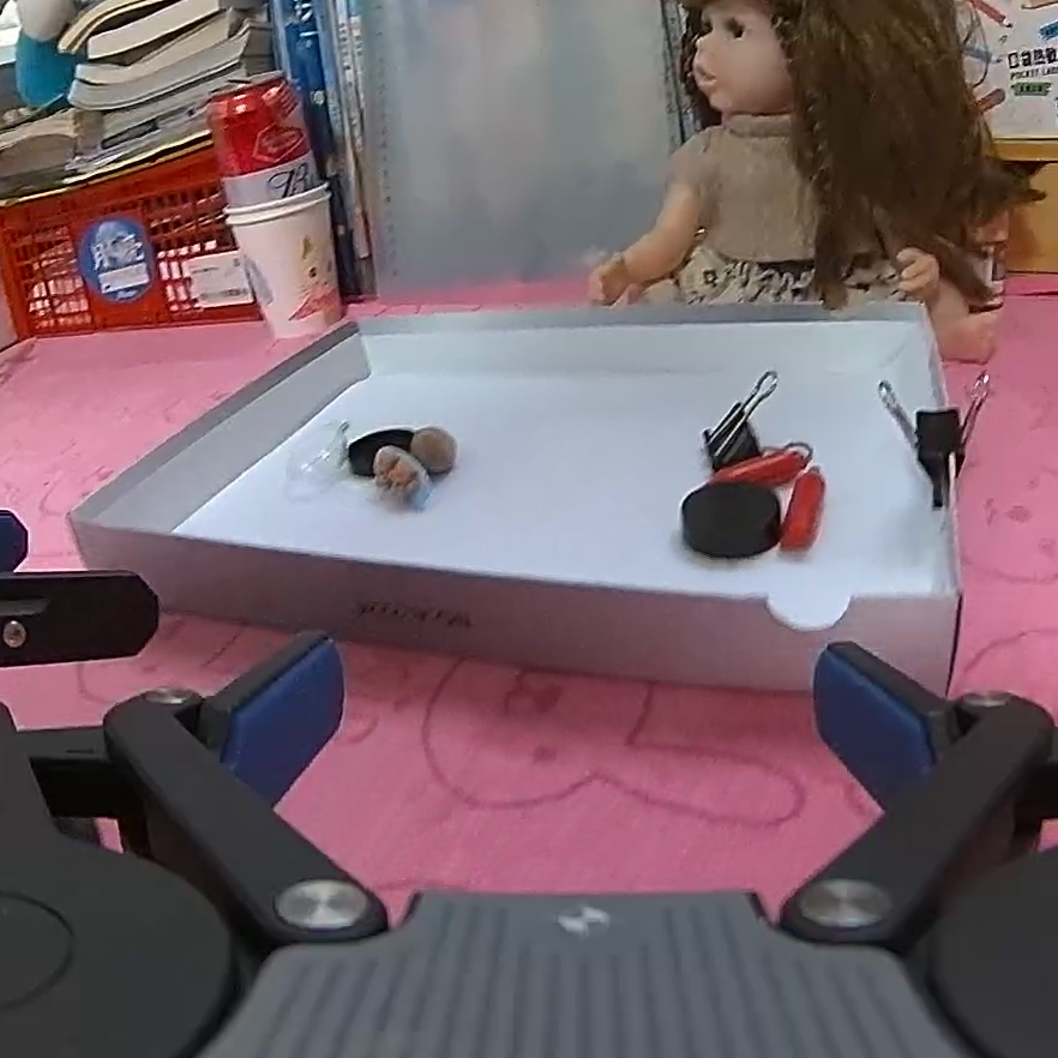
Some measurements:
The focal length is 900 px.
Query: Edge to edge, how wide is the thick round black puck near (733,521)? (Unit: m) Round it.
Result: Roughly 0.03 m
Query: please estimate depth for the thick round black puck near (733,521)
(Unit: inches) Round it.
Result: Roughly 11 in
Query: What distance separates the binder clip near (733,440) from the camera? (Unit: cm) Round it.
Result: Roughly 33 cm
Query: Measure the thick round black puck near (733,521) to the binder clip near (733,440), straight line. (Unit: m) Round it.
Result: Roughly 0.05 m
